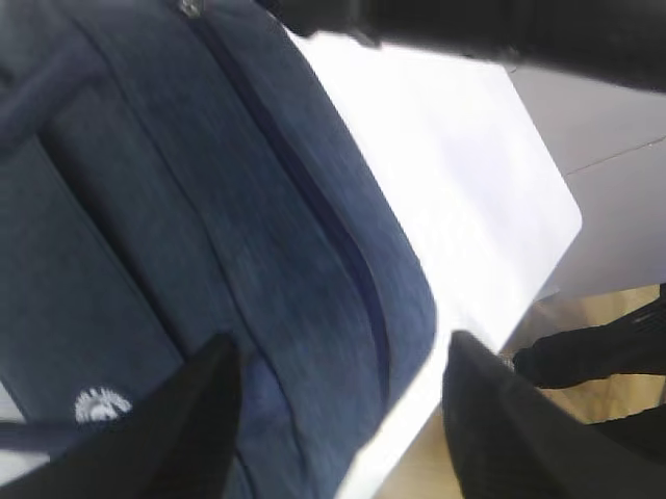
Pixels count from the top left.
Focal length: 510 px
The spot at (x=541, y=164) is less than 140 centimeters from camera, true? yes
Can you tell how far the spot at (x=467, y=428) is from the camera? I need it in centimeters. 10.1 centimeters.
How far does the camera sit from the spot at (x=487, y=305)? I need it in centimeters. That's 58.8 centimeters.
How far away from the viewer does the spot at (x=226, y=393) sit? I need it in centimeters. Depth: 10.4 centimeters.
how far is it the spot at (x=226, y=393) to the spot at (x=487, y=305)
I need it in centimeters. Roughly 52.6 centimeters.
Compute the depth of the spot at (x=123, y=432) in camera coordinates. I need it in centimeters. About 7.8 centimeters from the camera.
